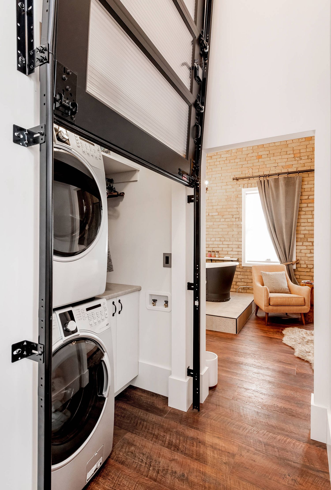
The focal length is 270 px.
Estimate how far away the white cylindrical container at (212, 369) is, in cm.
239.8
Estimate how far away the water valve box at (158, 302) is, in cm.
234.2
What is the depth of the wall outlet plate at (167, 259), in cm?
228.1
